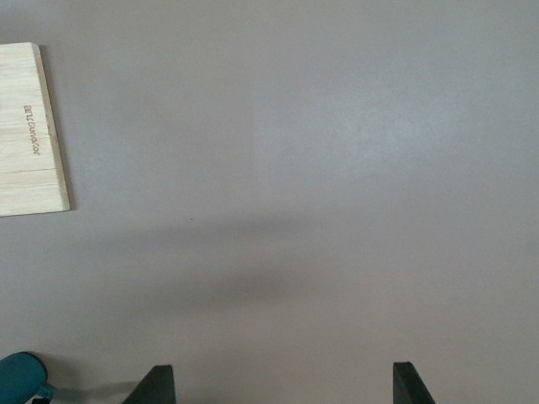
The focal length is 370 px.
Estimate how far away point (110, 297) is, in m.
0.593
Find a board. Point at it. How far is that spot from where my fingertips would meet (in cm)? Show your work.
Where the fingertips would meet: at (285, 367), depth ~ 16.4 cm
Board: at (33, 186), depth ~ 53.7 cm
Ahead = object depth - fingertip depth = 53.7 - 16.4 = 37.3 cm
Right of the fingertips ~ -39.3 cm
Down from the fingertips ~ -12.6 cm
Straight-line distance = sqrt(ahead**2 + right**2 + down**2) = sqrt(37.3**2 + (-39.3)**2 + (-12.6)**2) = 55.6 cm
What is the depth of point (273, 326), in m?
0.598
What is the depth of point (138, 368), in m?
0.615
